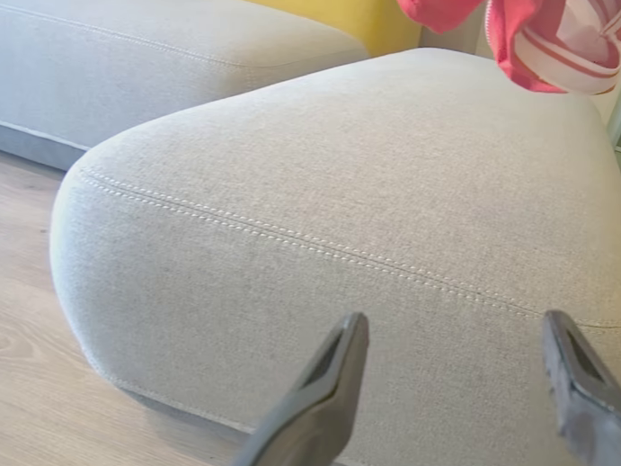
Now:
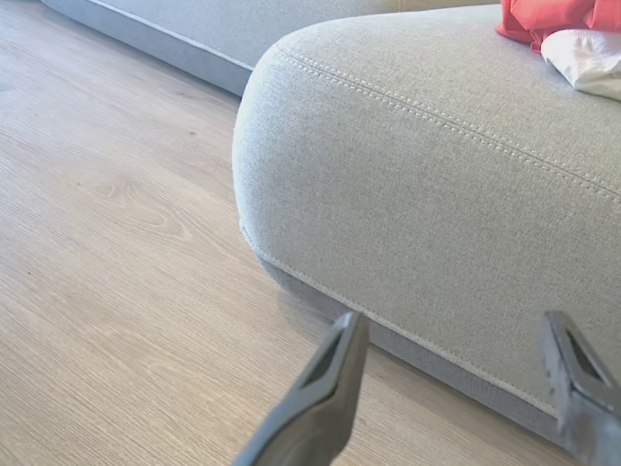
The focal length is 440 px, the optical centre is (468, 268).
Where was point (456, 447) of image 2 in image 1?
out of view
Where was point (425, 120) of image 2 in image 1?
[241, 230]
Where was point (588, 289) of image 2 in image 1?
[436, 377]
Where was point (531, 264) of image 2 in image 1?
[377, 361]
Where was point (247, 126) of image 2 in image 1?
[58, 253]
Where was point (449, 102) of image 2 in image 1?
[265, 208]
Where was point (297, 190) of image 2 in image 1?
[124, 314]
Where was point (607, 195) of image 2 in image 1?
[435, 285]
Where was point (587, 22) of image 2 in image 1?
moved
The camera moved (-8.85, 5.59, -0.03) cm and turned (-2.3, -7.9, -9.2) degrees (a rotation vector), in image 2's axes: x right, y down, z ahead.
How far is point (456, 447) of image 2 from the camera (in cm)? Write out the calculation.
Same point in image 1: out of view, so can't triangulate
Depth ≈ 52.1 cm
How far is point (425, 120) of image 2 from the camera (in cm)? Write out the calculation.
Same point in image 1: (241, 230)
Lens distortion: small
Corrected for the turn = (241, 230) rotated by (2.3, 7.9, 9.2) degrees = (322, 186)
Parallax in x = 322 - 425 = -103 px
Pixels from centre = 322 - 468 = -146 px
Depth = (focal length × move right - pixels from centre × move ahead) / parallax = (440 × (-8.85) - (-146) × (-0.03)) / (-103) = (-3894 - 4.38) / (-103) = -3898.38 / (-103) = 37.8 cm
